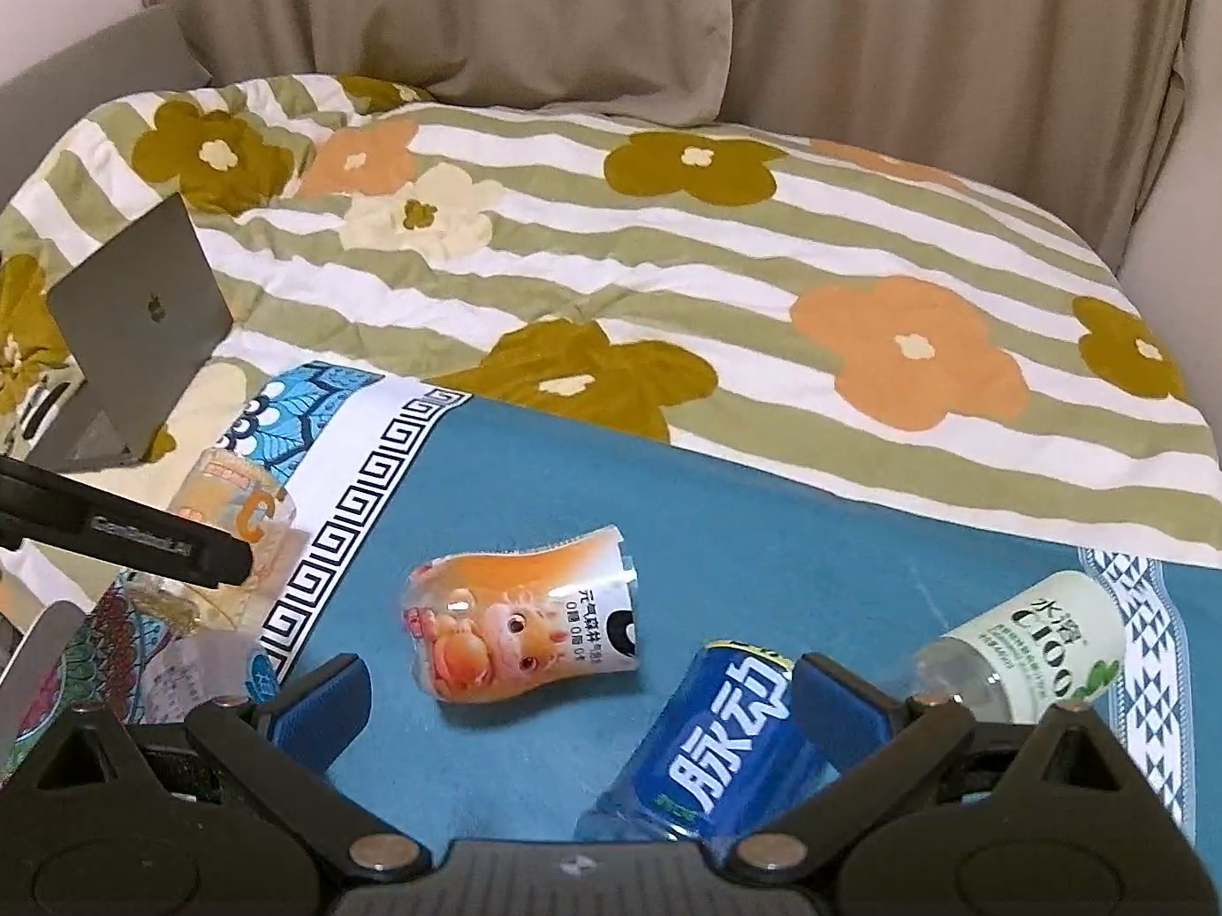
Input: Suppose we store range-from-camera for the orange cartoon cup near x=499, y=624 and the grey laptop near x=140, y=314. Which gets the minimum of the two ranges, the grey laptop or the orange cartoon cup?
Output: The orange cartoon cup
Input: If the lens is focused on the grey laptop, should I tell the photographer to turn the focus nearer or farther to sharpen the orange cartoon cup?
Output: Nearer
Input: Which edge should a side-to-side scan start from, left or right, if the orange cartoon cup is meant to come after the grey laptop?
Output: Left
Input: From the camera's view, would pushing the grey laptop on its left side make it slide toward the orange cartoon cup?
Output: Yes
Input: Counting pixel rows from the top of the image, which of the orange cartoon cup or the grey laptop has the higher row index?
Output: The orange cartoon cup
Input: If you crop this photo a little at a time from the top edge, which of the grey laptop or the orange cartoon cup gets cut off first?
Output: The grey laptop
